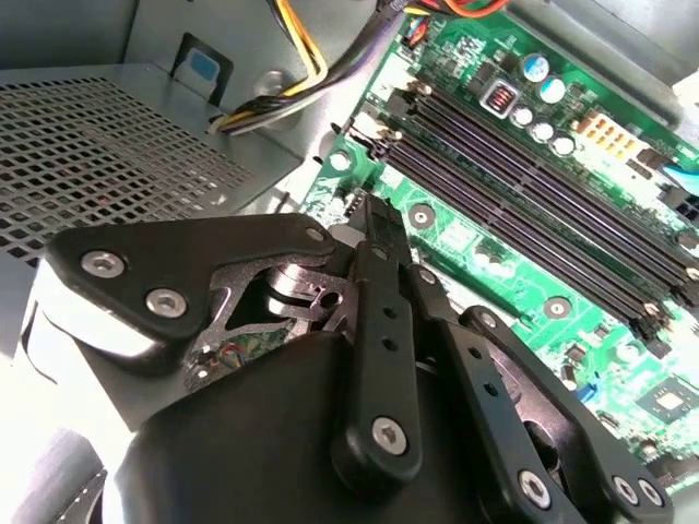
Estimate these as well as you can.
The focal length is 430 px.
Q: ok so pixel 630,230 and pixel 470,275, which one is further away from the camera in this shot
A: In this photo, of pixel 630,230 and pixel 470,275, the more distant one is pixel 470,275.
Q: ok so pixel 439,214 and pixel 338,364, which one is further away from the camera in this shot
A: In this photo, of pixel 439,214 and pixel 338,364, the more distant one is pixel 439,214.
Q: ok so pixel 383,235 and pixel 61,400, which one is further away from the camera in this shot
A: In this photo, of pixel 383,235 and pixel 61,400, the more distant one is pixel 383,235.
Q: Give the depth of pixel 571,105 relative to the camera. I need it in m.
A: In camera coordinates, pixel 571,105 has a depth of 0.159 m.
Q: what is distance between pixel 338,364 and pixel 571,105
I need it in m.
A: The actual distance between pixel 338,364 and pixel 571,105 is close to 0.138 m.
